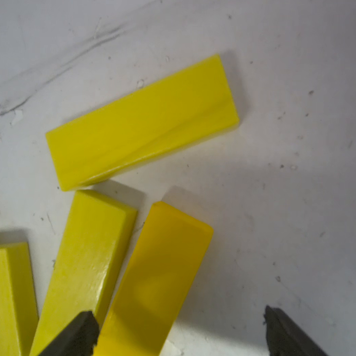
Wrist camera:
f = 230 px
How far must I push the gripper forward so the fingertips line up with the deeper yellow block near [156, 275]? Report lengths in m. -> 0.015 m
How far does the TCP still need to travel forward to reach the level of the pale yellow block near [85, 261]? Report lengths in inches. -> 1.0 in
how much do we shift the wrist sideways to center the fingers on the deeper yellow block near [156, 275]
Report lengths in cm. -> left by 1.1 cm
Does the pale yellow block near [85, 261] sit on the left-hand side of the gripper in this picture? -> yes
